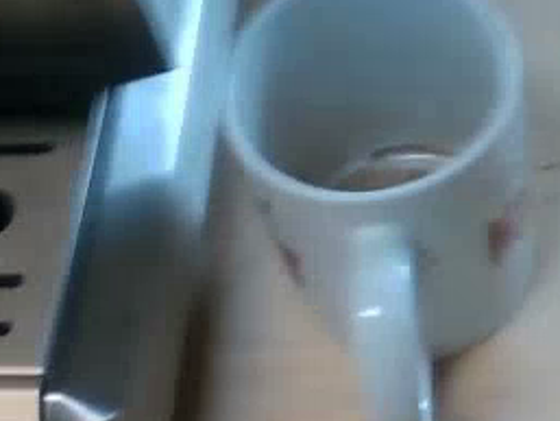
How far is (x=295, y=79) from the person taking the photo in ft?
1.311

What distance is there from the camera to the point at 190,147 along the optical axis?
430 millimetres

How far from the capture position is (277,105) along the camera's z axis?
39.6 centimetres

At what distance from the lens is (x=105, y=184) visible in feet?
1.347

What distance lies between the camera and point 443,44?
39.1 centimetres

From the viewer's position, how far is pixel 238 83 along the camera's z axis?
37.4 cm

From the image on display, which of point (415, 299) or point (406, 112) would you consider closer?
point (415, 299)

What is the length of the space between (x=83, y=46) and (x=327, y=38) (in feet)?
0.268

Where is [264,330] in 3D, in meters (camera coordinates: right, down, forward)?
(-0.005, 0.039, 0.435)

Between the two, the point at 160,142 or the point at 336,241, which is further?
the point at 160,142

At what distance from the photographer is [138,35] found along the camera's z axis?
424 mm

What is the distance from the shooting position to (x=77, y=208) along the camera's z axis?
0.404 metres

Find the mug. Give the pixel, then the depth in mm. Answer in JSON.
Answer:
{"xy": [380, 166], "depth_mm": 446}

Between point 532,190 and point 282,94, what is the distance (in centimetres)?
10.1

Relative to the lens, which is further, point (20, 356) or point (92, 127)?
point (92, 127)

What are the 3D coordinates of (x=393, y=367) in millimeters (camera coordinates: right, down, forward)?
(29, 40, 340)

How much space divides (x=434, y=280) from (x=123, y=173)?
103 mm

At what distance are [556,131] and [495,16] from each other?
100 mm
